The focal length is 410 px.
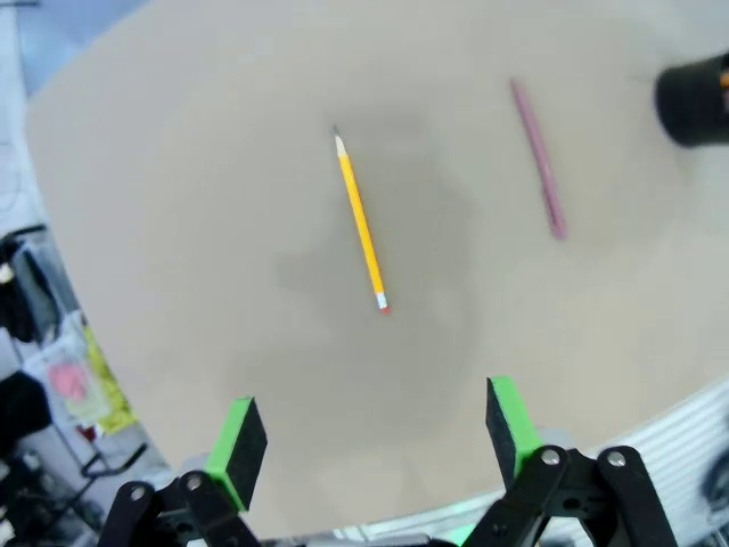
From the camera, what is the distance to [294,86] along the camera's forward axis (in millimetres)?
315

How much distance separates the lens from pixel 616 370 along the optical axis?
1.179 feet

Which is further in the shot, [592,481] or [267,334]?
[267,334]

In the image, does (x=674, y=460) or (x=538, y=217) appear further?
(x=674, y=460)

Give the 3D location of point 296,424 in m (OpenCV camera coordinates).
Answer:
(-0.071, 0.142, 0.393)

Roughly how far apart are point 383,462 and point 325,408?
0.09 metres

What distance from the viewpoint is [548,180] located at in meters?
0.32

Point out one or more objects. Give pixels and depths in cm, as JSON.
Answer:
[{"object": "orange-yellow wooden pencil", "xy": [359, 221], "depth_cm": 33.4}]

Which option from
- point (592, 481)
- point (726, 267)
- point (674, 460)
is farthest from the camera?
point (674, 460)

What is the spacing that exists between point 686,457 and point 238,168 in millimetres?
820

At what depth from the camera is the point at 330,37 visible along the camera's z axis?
11.93 inches

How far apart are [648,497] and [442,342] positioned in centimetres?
29.0

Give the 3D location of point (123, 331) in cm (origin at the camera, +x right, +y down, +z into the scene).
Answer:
(-25.7, 5.1, 38.2)

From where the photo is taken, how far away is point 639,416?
0.37 meters

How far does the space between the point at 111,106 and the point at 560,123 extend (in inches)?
16.45

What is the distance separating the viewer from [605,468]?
8.5 centimetres

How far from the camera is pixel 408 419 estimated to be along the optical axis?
15.12 inches

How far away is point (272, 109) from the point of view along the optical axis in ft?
1.05
